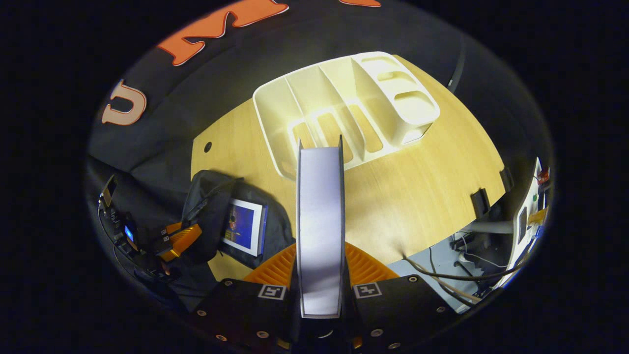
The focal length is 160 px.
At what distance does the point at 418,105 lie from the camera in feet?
0.72

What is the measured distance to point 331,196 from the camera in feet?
0.36

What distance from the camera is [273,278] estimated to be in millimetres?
83

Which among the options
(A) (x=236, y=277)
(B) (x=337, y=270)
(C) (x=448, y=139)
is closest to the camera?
(B) (x=337, y=270)

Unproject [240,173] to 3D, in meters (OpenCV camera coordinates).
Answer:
(-0.248, -0.029, 0.481)

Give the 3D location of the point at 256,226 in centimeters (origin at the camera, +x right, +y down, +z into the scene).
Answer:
(-15.2, 13.2, 37.6)

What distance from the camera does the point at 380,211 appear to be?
33.3cm

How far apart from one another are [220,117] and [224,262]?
2.328ft

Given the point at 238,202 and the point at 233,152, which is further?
the point at 233,152

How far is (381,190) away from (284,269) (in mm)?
304

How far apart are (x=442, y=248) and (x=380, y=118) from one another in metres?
0.92

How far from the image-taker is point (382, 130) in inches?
13.87

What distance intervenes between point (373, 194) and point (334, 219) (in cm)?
26.6

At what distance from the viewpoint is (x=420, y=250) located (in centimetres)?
28.3

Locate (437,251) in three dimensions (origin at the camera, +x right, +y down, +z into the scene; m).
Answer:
(0.724, 0.474, 0.642)

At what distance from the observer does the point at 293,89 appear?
1.040 feet

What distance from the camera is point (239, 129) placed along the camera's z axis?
0.54 m

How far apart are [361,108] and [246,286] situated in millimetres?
476

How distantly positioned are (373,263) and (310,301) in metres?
0.06

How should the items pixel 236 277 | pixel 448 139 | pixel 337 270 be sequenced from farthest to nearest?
pixel 236 277, pixel 448 139, pixel 337 270

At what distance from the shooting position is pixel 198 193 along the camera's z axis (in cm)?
44.2

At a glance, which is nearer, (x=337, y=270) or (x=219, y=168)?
(x=337, y=270)

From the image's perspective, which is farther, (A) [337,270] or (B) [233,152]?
(B) [233,152]
